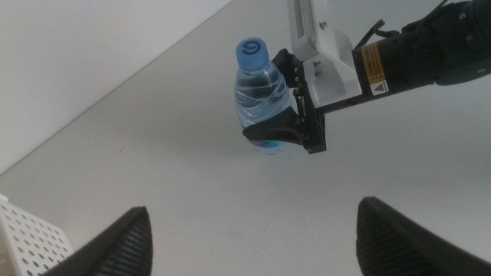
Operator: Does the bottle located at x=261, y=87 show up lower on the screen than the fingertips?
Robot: no
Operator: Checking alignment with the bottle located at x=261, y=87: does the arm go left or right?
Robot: right
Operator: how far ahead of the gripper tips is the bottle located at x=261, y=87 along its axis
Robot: about 24.9 cm
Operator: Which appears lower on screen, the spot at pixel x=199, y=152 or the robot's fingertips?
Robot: the robot's fingertips
